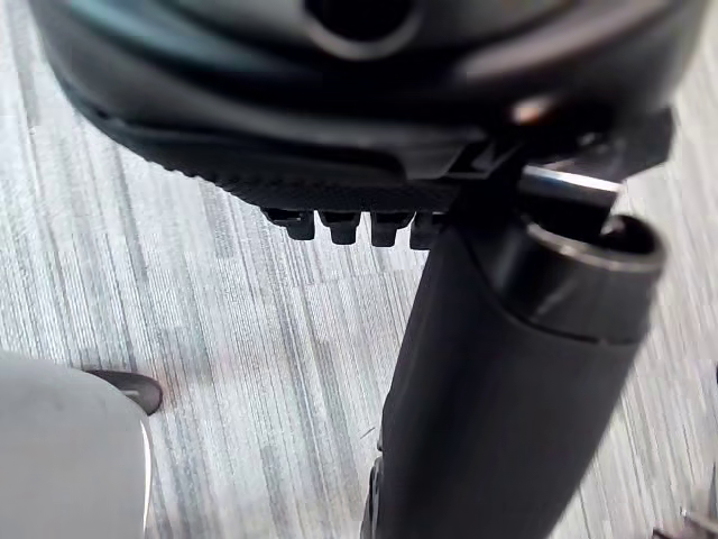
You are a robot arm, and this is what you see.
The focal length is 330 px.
Q1. If I'm looking through this camera, how far away is the point at (506,103)?
A) 1.4 cm B) 4.0 cm C) 2.4 cm D) 0.8 cm
A1. B) 4.0 cm

Q2. The point at (407,147) and the point at (85,147): how much farther off is the second one?
A) 115.2 cm B) 71.1 cm C) 43.9 cm
A2. C) 43.9 cm

Q3. Distance, the point at (278,430) to the point at (93,322)?
A) 53.7 cm B) 31.5 cm
A3. B) 31.5 cm

Q4. Work out how far the point at (85,147) is from the point at (248,511).
A) 129.5 cm B) 60.0 cm
A4. B) 60.0 cm

Q5. What's the camera's distance to the point at (60,331)?
A) 128.8 cm B) 216.4 cm C) 45.6 cm D) 76.7 cm
A5. C) 45.6 cm

